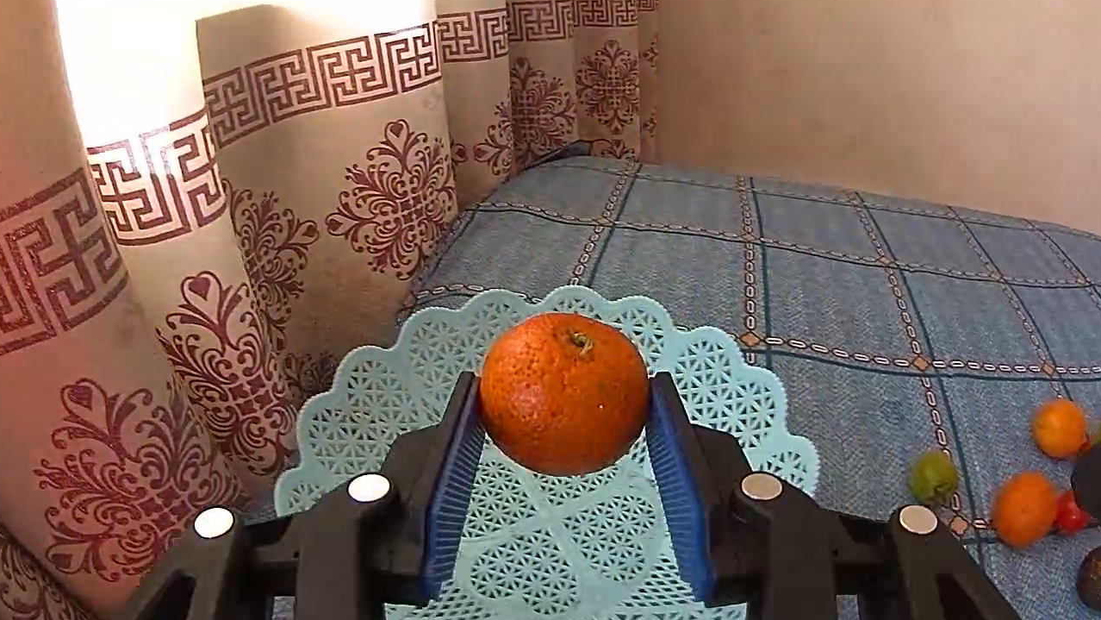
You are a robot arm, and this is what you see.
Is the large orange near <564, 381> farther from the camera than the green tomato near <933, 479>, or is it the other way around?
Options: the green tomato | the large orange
the green tomato
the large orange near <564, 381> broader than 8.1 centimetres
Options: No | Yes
No
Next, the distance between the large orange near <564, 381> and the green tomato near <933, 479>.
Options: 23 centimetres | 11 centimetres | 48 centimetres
23 centimetres
